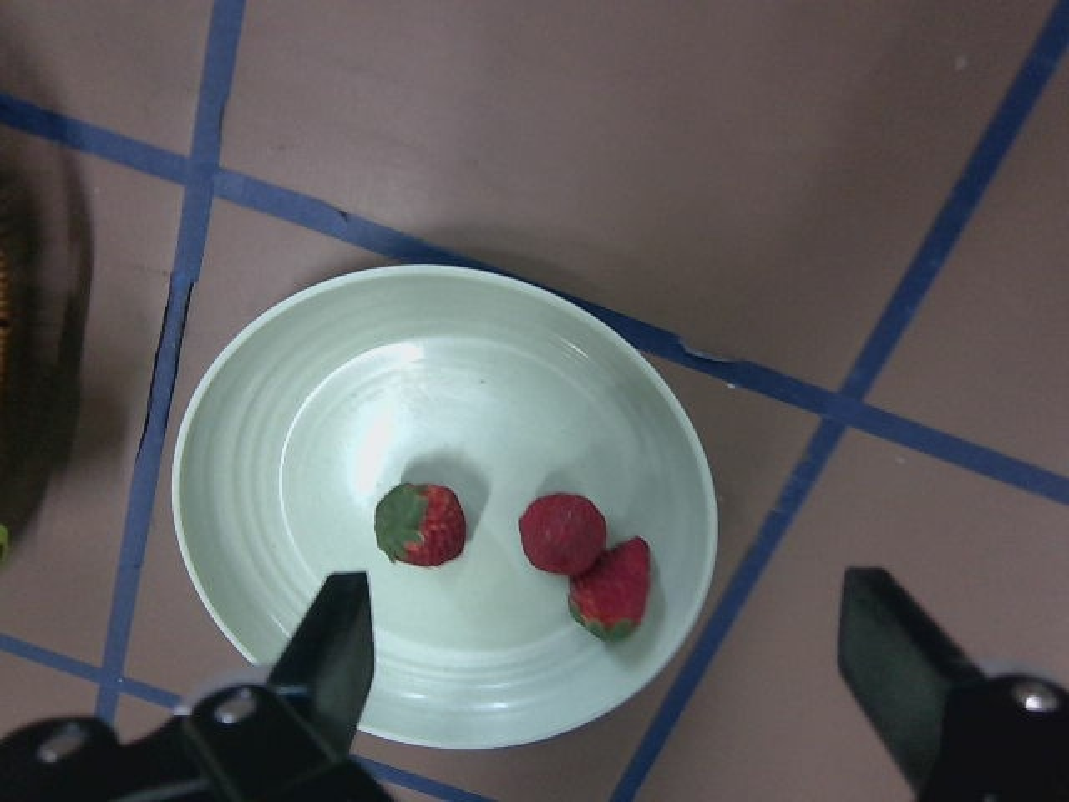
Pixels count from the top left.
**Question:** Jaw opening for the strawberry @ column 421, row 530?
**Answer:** The breadth of the strawberry @ column 421, row 530 is about 0.032 m.

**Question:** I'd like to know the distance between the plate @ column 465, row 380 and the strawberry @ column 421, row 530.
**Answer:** The plate @ column 465, row 380 and the strawberry @ column 421, row 530 are 0.054 m apart.

